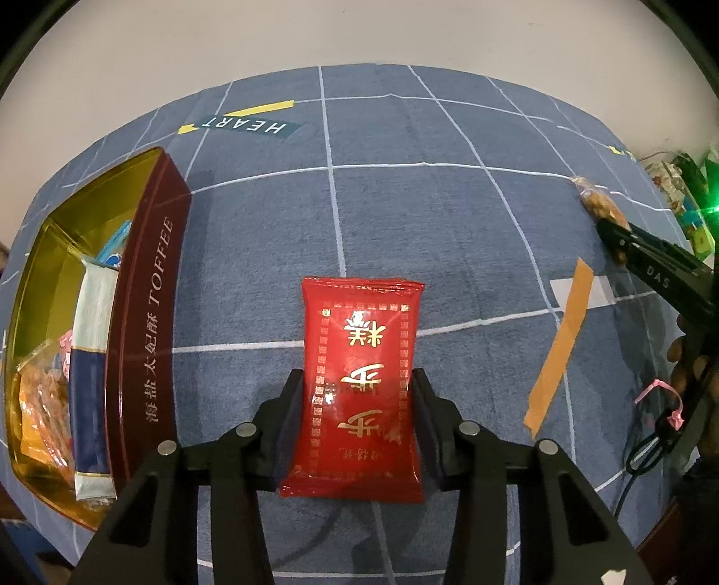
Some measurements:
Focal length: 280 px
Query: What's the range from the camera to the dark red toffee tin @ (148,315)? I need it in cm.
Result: 11.1 centimeters.
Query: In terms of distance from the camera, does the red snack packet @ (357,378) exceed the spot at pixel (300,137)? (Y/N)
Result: N.
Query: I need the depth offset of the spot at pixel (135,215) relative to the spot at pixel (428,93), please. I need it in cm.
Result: -13.5 centimeters.
